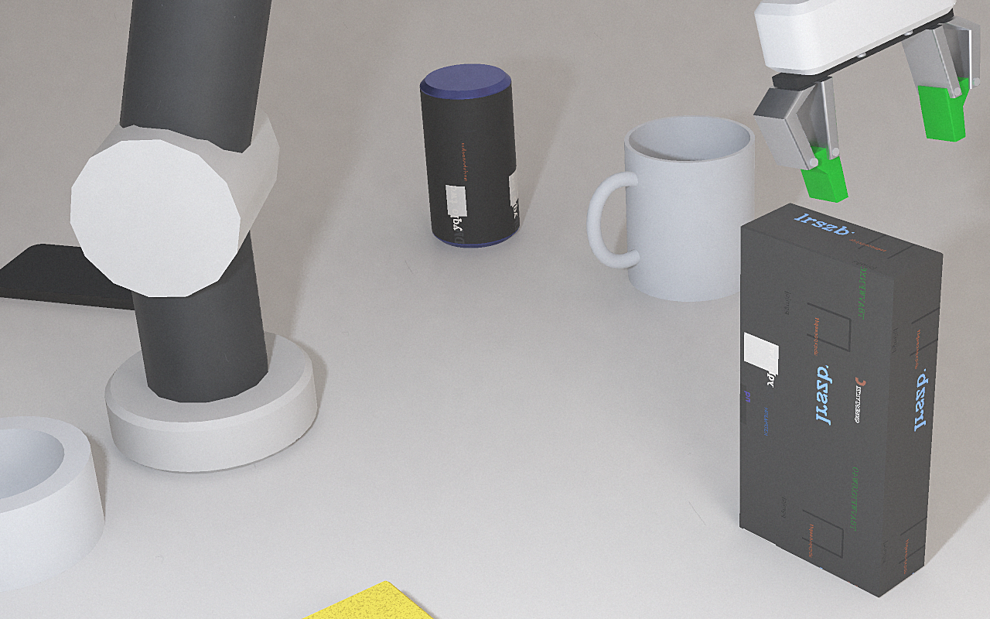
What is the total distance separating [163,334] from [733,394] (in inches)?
13.56

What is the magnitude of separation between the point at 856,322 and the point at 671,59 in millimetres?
844

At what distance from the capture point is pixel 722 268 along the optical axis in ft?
3.840

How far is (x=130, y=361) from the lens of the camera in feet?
3.522

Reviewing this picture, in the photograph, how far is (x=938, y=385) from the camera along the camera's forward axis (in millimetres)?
1057

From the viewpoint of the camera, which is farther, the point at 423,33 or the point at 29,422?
the point at 423,33

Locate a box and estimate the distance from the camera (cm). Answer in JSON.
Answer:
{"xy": [838, 393], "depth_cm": 84.3}

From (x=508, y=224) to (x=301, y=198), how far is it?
0.644ft

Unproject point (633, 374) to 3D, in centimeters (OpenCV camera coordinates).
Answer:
(8.7, 4.1, 109.2)

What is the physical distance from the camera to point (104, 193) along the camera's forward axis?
948 mm

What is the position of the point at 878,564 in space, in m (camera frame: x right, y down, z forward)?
(0.190, 0.127, 0.863)

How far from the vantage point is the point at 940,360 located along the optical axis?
3.560 feet

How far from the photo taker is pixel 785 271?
0.841 m

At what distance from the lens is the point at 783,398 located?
2.866 feet

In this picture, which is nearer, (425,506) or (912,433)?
(912,433)

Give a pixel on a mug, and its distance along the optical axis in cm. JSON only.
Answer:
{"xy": [681, 206], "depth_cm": 114.7}

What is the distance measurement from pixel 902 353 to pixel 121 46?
45.21 inches

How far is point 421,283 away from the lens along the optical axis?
1229 millimetres

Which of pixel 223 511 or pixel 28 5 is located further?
pixel 28 5
